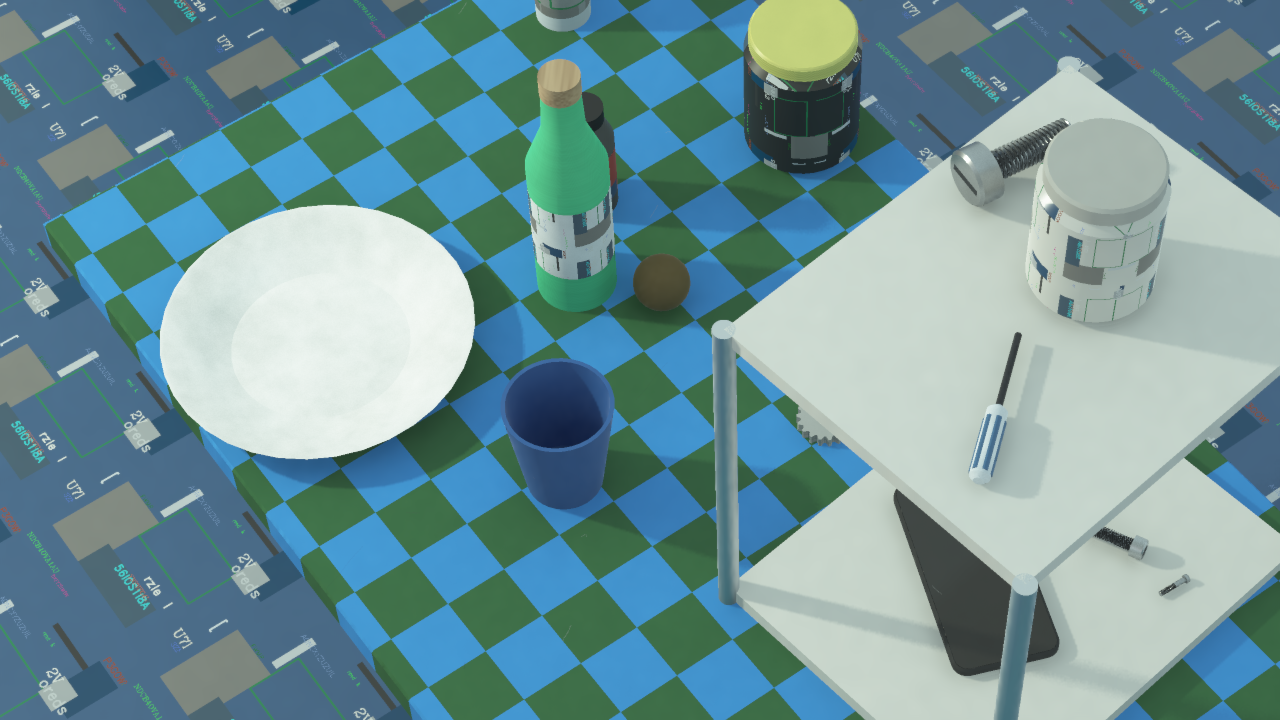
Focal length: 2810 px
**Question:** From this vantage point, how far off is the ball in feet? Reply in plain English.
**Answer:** Estimated at 6.8 feet.

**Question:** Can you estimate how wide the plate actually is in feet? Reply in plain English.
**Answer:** Somewhere near 0.8 feet.

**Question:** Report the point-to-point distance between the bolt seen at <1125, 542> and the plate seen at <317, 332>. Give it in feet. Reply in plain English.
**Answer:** About 2.0 feet, straight-line.

